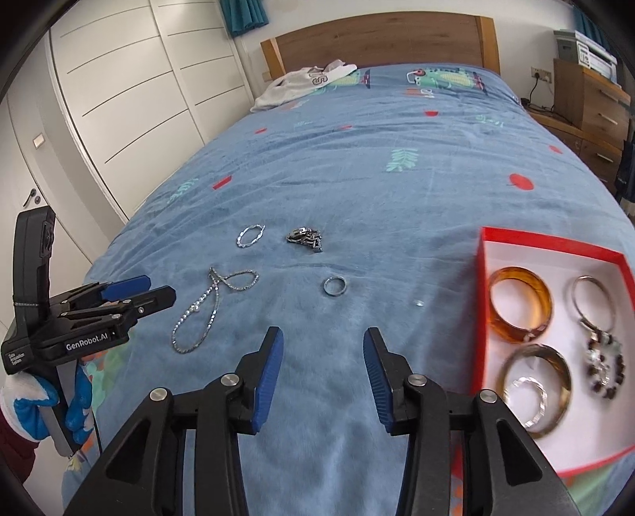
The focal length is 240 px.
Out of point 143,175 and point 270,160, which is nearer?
point 270,160

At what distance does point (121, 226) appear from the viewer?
88.9cm

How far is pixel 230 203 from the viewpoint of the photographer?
37.4 centimetres

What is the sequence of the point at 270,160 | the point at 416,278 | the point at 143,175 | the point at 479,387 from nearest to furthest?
the point at 479,387 < the point at 416,278 < the point at 270,160 < the point at 143,175

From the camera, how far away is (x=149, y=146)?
3.019 ft

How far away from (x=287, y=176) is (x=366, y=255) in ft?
0.773

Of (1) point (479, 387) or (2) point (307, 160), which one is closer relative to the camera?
(1) point (479, 387)

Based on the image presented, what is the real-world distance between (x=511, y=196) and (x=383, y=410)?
0.327 meters

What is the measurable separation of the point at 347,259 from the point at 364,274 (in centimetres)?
2.5

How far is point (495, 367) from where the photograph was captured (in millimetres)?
139

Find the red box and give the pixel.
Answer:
[556,247]

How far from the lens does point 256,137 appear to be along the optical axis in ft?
2.143

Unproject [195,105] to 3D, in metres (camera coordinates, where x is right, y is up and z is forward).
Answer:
(-0.804, 1.031, 1.115)

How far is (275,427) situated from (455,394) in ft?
0.452

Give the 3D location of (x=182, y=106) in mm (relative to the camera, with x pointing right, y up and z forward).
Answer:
(-841, 978, 1028)

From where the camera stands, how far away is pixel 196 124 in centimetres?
117.4

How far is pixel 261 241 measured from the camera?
0.291m

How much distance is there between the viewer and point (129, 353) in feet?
0.763
